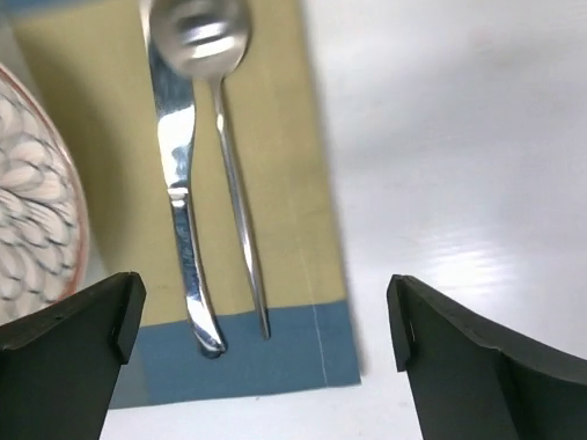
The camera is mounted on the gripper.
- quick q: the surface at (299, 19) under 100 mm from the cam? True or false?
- false
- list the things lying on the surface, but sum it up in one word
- Tableware
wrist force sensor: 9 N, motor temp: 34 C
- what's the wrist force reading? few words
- 9 N
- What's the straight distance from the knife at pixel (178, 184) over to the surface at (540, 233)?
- 209 mm
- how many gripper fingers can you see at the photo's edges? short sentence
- Two gripper fingers are visible.
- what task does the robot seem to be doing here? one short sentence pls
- It seems to be setting or clearing a place at a table.
